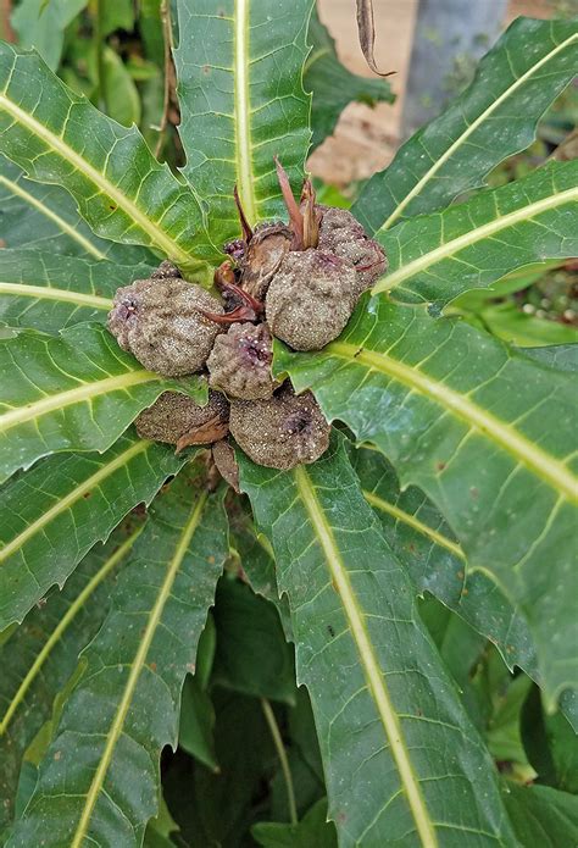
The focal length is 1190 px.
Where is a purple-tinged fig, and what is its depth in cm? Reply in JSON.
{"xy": [165, 323], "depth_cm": 36.0}
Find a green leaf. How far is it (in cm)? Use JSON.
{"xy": [442, 561], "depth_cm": 41.2}
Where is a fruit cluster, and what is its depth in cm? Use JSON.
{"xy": [245, 328], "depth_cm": 36.0}
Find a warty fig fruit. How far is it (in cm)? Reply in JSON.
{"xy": [310, 299], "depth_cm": 34.8}
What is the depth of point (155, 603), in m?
0.408
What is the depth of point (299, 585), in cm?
36.6
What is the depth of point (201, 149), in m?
0.395
